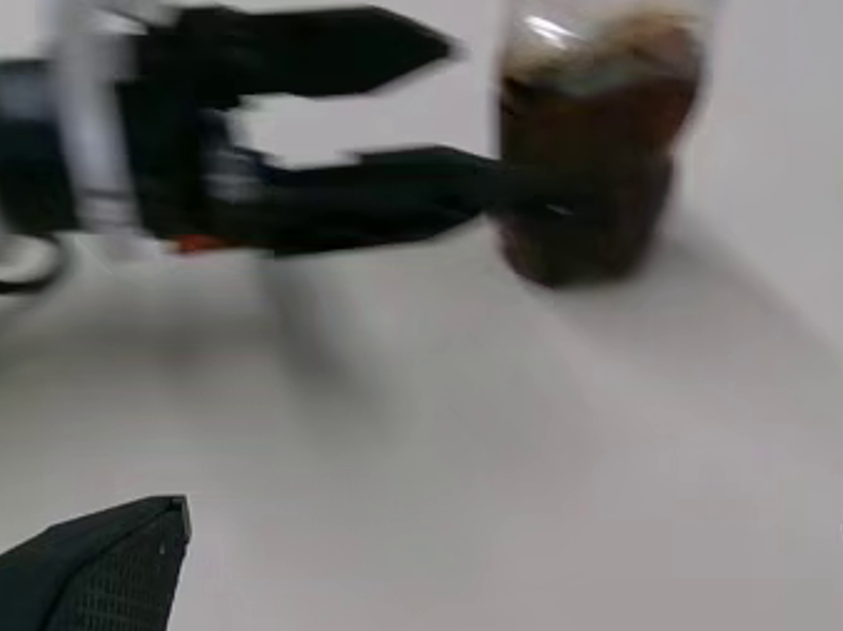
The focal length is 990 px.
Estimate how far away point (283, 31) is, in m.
0.295
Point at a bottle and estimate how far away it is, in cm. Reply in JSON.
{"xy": [614, 8], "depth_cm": 26.7}
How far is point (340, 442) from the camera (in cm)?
28.2
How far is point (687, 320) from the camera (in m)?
0.321
